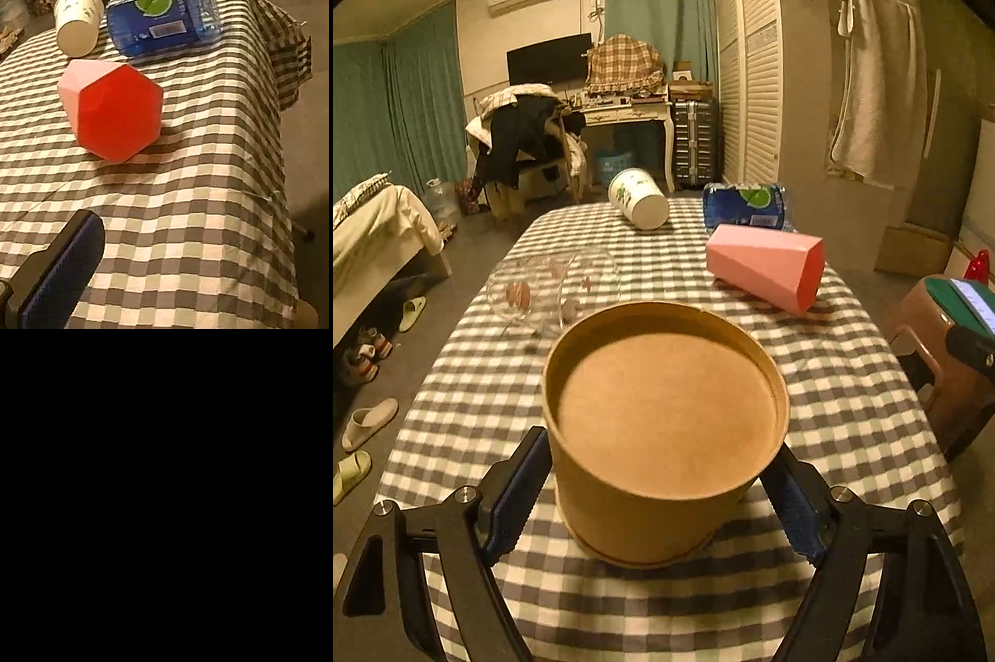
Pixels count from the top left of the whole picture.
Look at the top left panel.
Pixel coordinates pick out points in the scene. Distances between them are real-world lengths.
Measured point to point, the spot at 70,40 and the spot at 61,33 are 1.4 cm apart.
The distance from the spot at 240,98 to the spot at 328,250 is 54.3 cm.
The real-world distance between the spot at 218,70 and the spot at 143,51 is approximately 10.0 cm.
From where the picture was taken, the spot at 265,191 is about 23.9 cm away.
